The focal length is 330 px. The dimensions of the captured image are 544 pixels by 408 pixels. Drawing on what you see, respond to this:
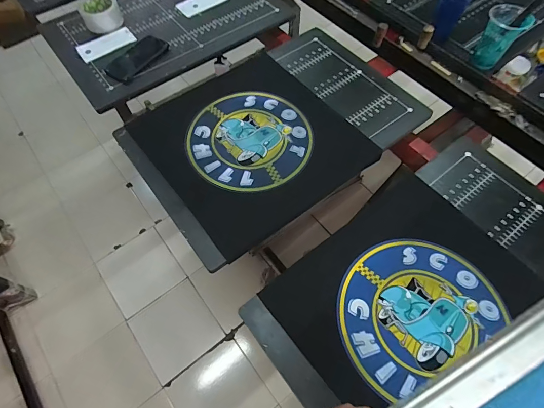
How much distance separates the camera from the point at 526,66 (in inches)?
80.55

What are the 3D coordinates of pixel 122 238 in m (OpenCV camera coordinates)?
(-0.718, 0.167, 1.601)

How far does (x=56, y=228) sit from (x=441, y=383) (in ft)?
6.151

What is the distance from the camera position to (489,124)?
0.718 m

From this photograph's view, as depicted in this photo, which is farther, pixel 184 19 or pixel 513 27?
pixel 184 19

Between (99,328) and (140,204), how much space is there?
1.929 feet

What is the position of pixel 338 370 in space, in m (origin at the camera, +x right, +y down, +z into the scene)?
(0.112, 0.281, 0.562)

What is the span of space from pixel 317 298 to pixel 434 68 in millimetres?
656

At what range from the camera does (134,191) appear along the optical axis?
173.4 cm

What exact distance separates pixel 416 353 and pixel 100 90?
854mm

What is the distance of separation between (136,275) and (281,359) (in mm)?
1175

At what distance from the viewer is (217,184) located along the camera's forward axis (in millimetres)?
665

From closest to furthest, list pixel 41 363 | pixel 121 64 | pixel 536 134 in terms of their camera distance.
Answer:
pixel 536 134
pixel 121 64
pixel 41 363

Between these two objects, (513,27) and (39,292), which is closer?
(513,27)

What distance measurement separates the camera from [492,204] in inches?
25.22

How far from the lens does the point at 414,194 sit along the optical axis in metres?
0.654

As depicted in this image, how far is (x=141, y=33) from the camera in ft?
2.948

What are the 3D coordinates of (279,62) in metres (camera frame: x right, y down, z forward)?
(0.020, -0.357, 0.836)

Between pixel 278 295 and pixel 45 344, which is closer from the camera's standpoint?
pixel 278 295

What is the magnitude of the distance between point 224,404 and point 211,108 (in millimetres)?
1208

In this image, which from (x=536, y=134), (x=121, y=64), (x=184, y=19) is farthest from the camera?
(x=184, y=19)

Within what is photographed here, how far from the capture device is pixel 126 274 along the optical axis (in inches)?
59.87

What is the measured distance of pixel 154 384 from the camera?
130.2 cm
